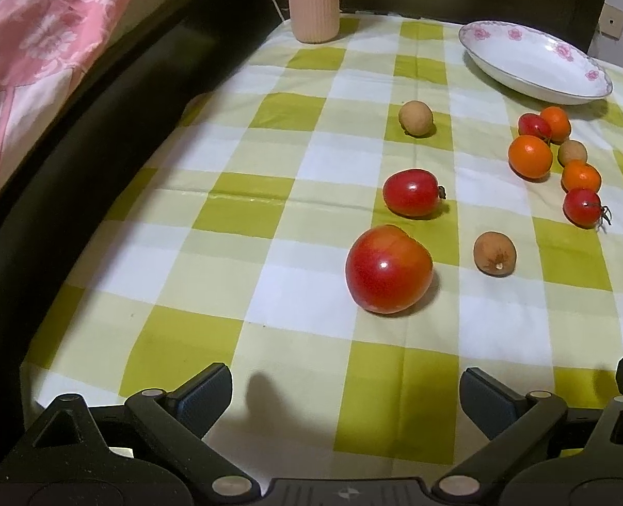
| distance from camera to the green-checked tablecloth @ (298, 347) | 19.0 centimetres |
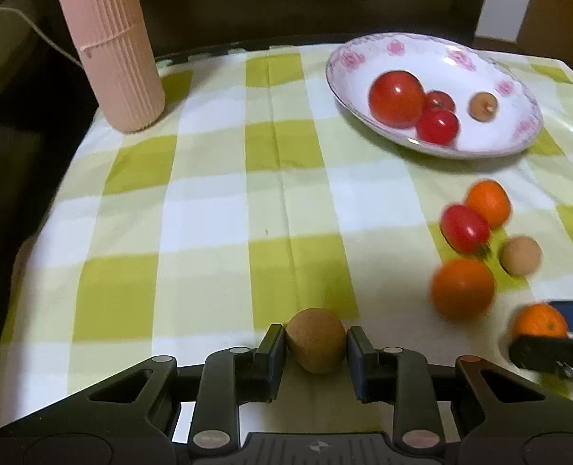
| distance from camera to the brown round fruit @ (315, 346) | 13.8 centimetres |
